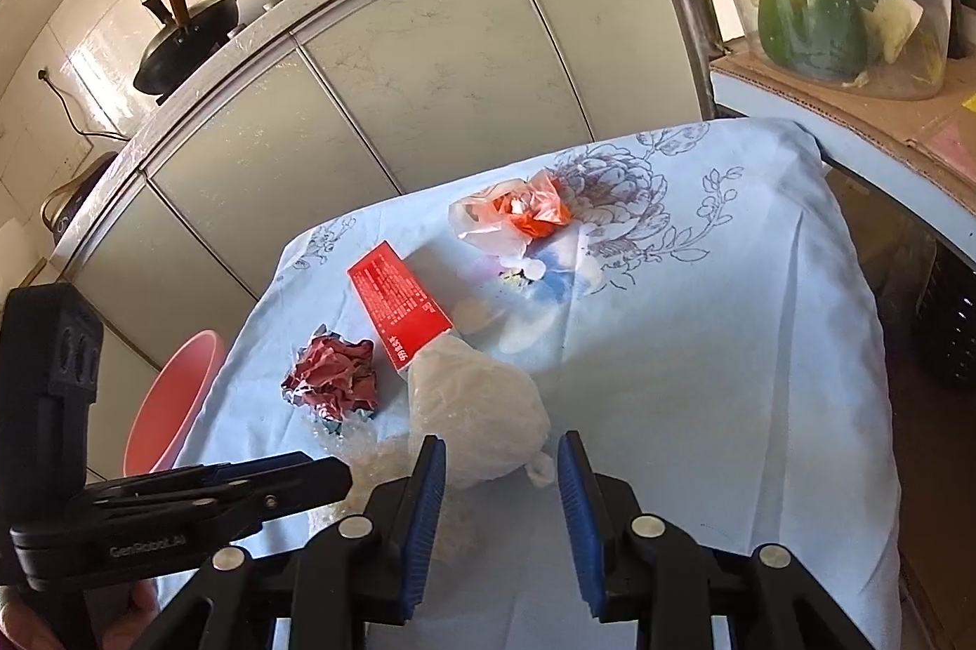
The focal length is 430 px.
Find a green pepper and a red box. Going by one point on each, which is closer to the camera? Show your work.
Green pepper: at (808, 28), depth ≈ 17.8 cm
Red box: at (406, 316), depth ≈ 25.8 cm
Depths: 17.8 < 25.8
Answer: green pepper
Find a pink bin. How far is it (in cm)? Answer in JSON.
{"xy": [173, 402], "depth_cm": 47.5}
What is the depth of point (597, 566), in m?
0.071
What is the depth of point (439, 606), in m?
0.161
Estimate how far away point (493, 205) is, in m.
0.271
